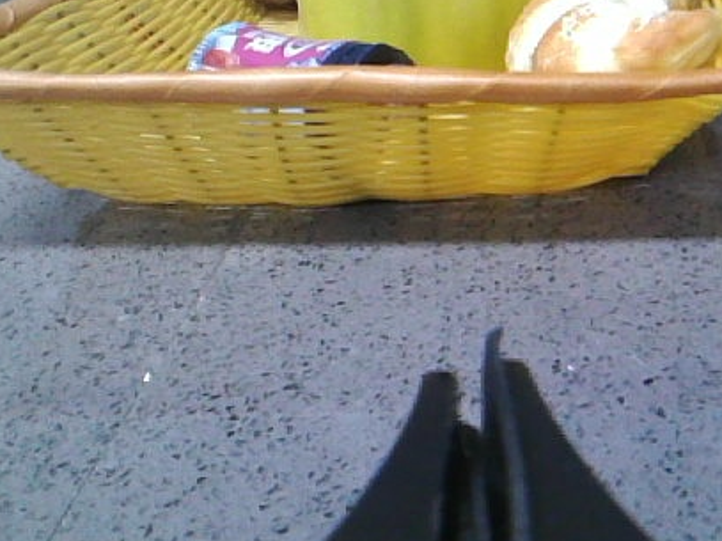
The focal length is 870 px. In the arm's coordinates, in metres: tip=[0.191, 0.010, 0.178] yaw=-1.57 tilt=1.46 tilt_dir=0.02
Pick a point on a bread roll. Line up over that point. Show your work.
Bread roll: pixel (618, 4)
Spot straight below the gripper: below the picture
Gap right in the picture ≈ 0.050 m
Gap up in the picture ≈ 0.212 m
Picture right, in the arm's axes = (cos(yaw), sin(yaw)) = (cos(-1.57), sin(-1.57)) = (0.001, -1.000)
Picture up, in the arm's axes = (-sin(yaw), cos(yaw)) = (1.000, 0.001)
Move = gap right * picture right + gap up * picture up = 0.050 * (0.001, -1.000) + 0.212 * (1.000, 0.001) = (0.212, -0.050) m
Target = tip + move = (0.191, 0.010) + (0.212, -0.050) = (0.403, -0.040) m
Length of the move = sqrt(0.212^2 + (-0.050)^2) = 0.218 m
Lined up before the move (within 0.02 m)? 0.218 >= 0.02, so no
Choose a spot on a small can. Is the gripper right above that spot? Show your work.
Small can: pixel (281, 52)
Spot straight below the gripper: below the picture
Gap right in the picture ≈ -0.069 m
Gap up in the picture ≈ 0.207 m
Picture right, in the arm's axes = (cos(yaw), sin(yaw)) = (cos(-1.57), sin(-1.57)) = (0.001, -1.000)
Picture up, in the arm's axes = (-sin(yaw), cos(yaw)) = (1.000, 0.001)
Move = gap right * picture right + gap up * picture up = -0.069 * (0.001, -1.000) + 0.207 * (1.000, 0.001) = (0.207, 0.069) m
Target = tip + move = (0.191, 0.010) + (0.207, 0.069) = (0.398, 0.079) m
Length of the move = sqrt(0.207^2 + 0.069^2) = 0.218 m
Lined up (within 0.02 m)? 0.218 >= 0.02, so no
